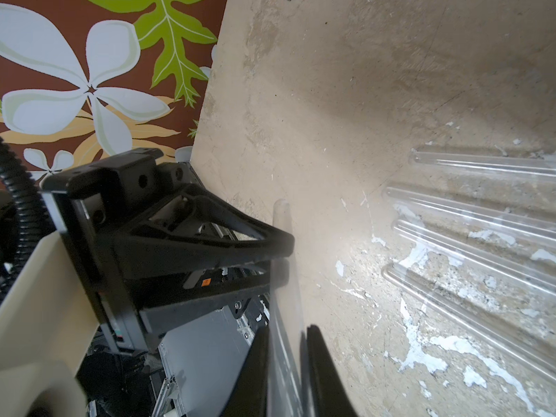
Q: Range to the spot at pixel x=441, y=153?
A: 19.9 cm
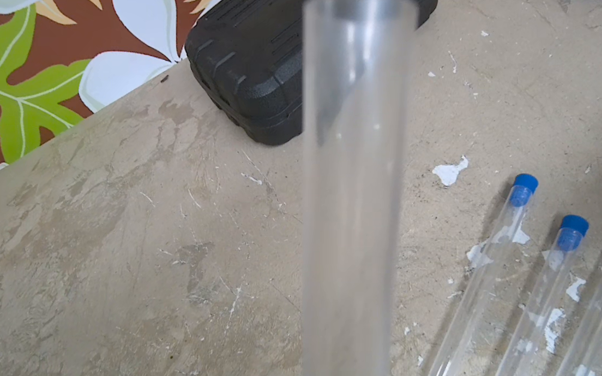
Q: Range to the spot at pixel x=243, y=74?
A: 31.8 cm
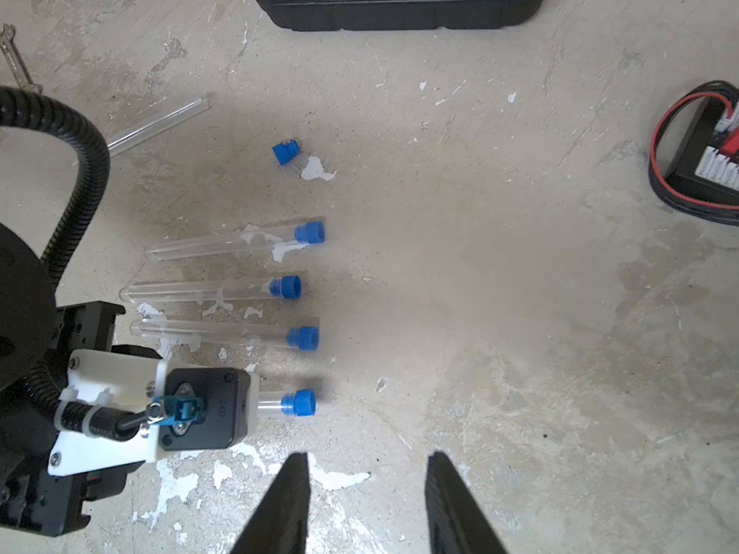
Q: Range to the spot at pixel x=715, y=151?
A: 23.0 cm
